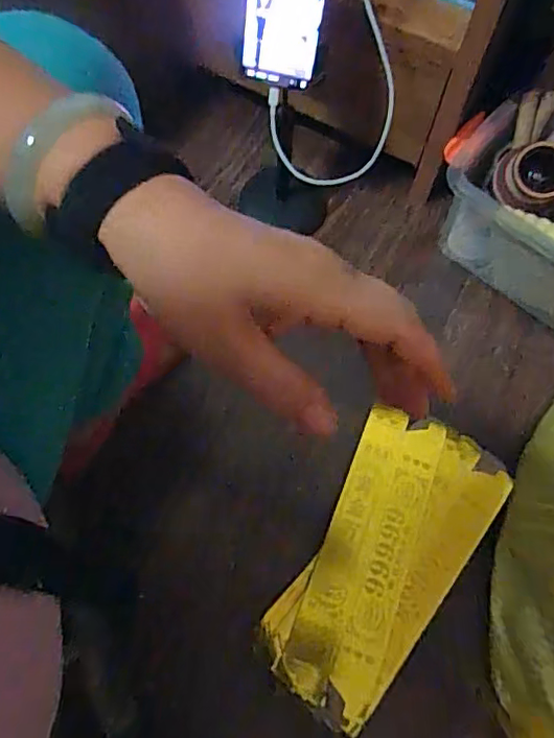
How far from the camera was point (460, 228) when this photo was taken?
2.372ft

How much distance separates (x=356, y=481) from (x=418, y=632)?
0.140 m

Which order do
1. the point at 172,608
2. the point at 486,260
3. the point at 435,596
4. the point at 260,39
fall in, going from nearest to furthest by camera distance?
1. the point at 260,39
2. the point at 435,596
3. the point at 172,608
4. the point at 486,260

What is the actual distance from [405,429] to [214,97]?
538 mm

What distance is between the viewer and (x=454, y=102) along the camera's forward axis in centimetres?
61.7

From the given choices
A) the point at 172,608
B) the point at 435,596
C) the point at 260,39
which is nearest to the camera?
the point at 260,39

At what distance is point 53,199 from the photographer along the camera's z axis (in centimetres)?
23.8

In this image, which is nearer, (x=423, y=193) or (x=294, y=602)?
(x=294, y=602)

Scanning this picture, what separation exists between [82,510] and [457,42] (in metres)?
0.609

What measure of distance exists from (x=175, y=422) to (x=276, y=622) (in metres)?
0.220

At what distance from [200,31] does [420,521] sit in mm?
652

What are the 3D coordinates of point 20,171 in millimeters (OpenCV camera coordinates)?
(-109, -85, 241)

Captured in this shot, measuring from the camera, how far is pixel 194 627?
2.085 feet

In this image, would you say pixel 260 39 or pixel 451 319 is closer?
pixel 260 39

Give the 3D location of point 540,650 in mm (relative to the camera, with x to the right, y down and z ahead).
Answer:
(229, 236, 545)

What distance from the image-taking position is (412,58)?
0.591m

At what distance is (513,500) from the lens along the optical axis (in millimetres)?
612

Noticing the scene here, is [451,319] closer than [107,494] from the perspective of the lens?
No

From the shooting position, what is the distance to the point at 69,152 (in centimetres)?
23.7

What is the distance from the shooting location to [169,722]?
0.597 meters

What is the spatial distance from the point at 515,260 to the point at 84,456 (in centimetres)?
54.9

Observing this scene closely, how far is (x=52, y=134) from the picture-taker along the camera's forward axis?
0.240m

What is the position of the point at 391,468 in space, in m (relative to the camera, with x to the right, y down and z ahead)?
(0.120, 0.096, 0.628)
